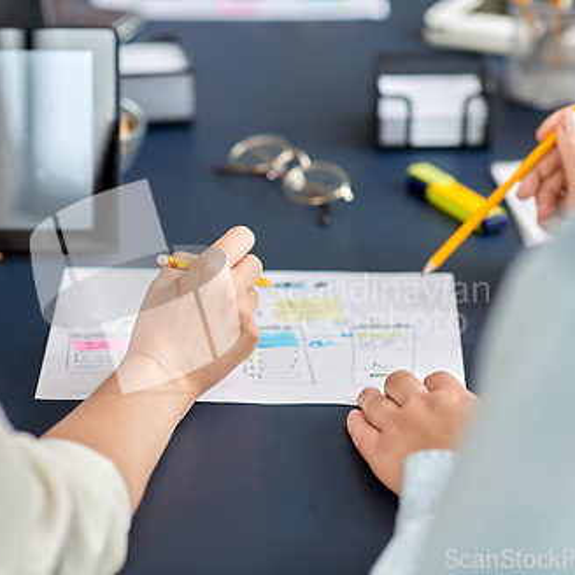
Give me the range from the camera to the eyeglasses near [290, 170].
109.6 cm from the camera.

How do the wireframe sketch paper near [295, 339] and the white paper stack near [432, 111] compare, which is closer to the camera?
The closer one is the wireframe sketch paper.

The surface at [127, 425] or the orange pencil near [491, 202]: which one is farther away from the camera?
Farther: the orange pencil near [491, 202]

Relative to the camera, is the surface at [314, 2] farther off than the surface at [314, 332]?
yep

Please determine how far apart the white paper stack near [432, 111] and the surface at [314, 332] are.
Best guess: 30.7 cm.

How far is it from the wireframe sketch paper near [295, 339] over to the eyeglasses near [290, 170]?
About 23.5 cm apart.

